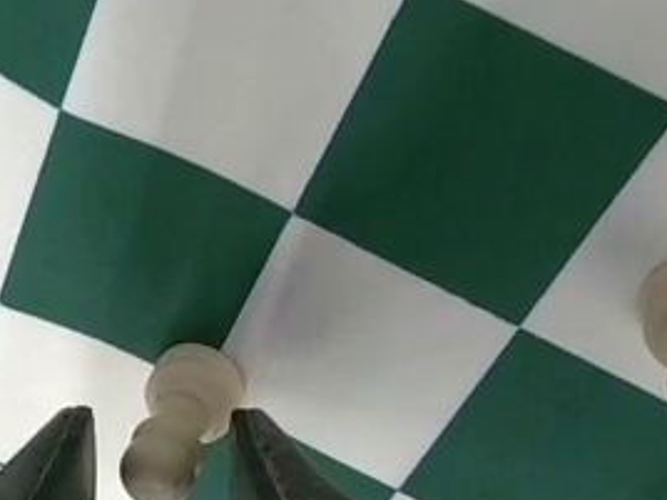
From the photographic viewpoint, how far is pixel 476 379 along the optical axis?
0.153 metres

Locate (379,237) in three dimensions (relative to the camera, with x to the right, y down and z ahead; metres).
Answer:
(0.006, -0.002, 0.145)

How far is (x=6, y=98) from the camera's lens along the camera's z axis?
0.142 m

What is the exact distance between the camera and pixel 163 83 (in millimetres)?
138

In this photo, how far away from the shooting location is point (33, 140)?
145 mm

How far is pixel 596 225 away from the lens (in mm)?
140

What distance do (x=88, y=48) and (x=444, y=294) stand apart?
0.206 feet

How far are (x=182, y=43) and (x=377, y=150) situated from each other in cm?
3.1

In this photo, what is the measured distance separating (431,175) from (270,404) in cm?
4.8

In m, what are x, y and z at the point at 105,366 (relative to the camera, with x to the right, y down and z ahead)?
(-0.039, 0.020, 0.162)

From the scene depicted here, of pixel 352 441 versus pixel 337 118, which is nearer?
pixel 337 118

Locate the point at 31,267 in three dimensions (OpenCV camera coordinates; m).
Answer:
(-0.050, 0.003, 0.155)

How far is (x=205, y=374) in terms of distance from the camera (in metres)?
0.153

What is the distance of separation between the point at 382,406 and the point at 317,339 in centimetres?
1.6

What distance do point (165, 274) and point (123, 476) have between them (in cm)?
3.3

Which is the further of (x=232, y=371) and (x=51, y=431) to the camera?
(x=232, y=371)

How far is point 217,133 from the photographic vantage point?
140 mm

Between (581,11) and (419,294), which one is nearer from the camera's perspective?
(581,11)

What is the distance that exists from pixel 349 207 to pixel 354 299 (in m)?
0.015

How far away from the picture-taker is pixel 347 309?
0.151 m

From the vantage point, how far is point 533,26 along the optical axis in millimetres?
129
